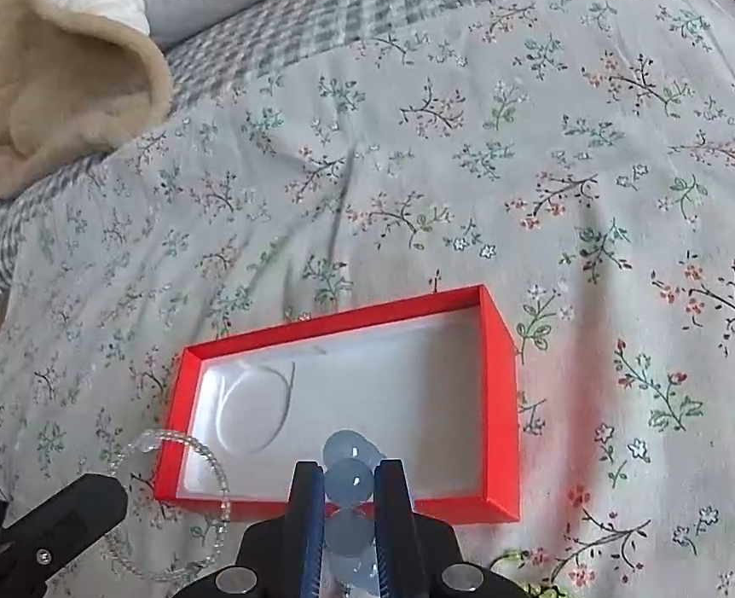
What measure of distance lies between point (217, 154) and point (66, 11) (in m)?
0.377

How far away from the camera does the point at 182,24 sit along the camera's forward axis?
70.1 cm

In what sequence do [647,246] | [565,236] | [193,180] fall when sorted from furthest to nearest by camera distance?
[193,180] > [565,236] > [647,246]

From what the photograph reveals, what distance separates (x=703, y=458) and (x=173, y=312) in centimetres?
38.8

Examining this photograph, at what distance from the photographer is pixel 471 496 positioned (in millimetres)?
177

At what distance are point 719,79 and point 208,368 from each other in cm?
40.9

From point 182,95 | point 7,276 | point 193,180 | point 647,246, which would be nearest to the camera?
point 647,246

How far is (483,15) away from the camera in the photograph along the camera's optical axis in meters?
0.395

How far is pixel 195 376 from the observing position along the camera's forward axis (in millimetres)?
297

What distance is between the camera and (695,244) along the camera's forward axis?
0.244 meters

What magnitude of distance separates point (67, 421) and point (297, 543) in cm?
41.0

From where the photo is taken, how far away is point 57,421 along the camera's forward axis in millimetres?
407

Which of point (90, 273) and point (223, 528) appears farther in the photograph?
point (90, 273)

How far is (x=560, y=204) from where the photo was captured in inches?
11.70

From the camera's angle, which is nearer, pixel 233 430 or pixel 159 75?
pixel 233 430

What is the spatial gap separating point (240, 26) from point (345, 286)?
1.709ft

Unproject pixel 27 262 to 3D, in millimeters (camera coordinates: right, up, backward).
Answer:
(-503, 65, -665)

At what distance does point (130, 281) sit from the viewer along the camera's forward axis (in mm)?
482

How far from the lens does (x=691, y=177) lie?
0.263m

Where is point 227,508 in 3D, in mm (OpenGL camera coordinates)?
(-70, -104, -242)

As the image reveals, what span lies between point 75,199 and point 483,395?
1.989ft

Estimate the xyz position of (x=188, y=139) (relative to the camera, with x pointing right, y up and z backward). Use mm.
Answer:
(-186, 170, -512)

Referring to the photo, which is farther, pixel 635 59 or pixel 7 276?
pixel 7 276
